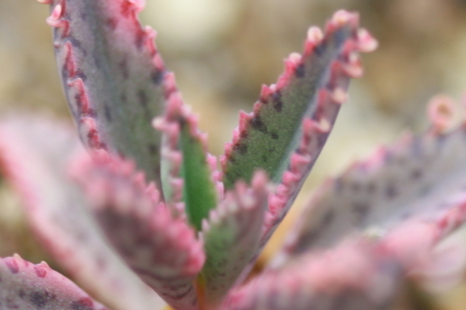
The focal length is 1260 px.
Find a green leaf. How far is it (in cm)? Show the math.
Position in the image: (298, 103)
Endpoints: (232, 185), (358, 26)
Size in the image = sqrt((358 - 232)^2 + (185 - 26)^2) = 203 px
Physical size ≈ 2.1 cm
Depth = focal length * physical size / size in the image = 1260 * 2.1 / 203 = 13.0 cm
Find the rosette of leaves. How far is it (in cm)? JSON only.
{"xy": [179, 198], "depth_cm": 12.8}
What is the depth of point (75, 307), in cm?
13.1
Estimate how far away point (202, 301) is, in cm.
13.7
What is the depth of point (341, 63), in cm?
12.5
